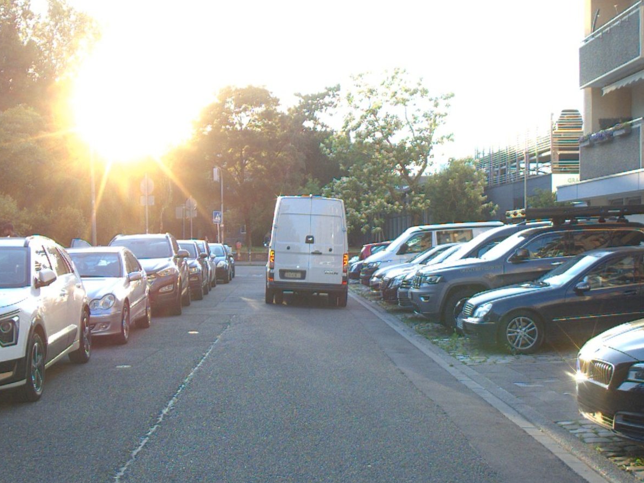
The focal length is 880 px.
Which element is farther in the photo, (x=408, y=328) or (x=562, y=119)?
(x=562, y=119)

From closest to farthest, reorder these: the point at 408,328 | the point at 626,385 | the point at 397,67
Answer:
the point at 626,385 → the point at 408,328 → the point at 397,67

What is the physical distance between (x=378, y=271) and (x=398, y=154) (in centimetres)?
3374

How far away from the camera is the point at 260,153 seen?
7663 centimetres

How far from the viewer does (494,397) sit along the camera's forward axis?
918 cm

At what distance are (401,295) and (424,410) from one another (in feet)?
33.3

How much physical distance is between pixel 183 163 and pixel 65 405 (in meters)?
71.1

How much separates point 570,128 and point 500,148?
12535mm

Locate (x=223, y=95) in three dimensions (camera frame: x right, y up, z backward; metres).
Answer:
(-8.99, 12.62, -79.72)

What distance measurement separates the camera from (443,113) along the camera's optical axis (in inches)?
2323

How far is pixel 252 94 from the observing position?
79.5m

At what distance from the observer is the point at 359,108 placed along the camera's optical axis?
6029 centimetres

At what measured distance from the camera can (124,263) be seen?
1421cm

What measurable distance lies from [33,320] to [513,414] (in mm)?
4551

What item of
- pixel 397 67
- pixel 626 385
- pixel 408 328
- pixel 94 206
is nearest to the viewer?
pixel 626 385

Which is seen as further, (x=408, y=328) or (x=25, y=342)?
(x=408, y=328)

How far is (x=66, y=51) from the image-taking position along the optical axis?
59.3 m

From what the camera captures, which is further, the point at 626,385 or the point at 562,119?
the point at 562,119

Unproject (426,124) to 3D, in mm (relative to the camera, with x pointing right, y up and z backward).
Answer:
(6766, 7279, -57383)

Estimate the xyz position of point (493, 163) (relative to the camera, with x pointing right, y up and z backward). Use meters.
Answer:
(14.82, 6.48, -76.52)

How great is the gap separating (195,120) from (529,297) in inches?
2621

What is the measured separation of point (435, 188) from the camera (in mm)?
70503

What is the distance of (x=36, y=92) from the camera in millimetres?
44406
